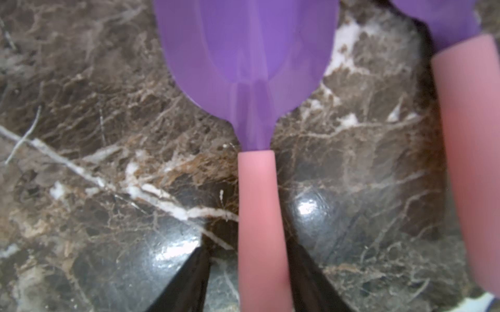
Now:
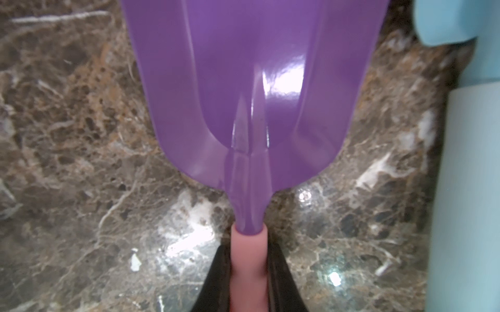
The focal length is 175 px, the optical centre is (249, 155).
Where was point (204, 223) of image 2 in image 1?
[345, 52]
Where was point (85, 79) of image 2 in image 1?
out of view
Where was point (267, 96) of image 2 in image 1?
out of view
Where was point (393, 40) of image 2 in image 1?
out of view
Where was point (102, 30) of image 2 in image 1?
out of view
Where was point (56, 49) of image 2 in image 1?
out of view
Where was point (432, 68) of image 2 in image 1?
out of view
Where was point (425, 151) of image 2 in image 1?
out of view
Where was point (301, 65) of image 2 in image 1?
out of view
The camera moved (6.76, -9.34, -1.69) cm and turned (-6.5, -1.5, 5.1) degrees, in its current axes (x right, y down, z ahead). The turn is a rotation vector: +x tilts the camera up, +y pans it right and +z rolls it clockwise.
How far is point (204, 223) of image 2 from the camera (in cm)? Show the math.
Same point in image 1: (345, 52)
Lens distortion: small, but non-square pixels can throw off triangulation
Estimated depth ~ 9.3 cm
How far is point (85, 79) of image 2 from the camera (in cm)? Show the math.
Same point in image 1: out of view, so can't triangulate
Estimated depth ~ 7.7 cm
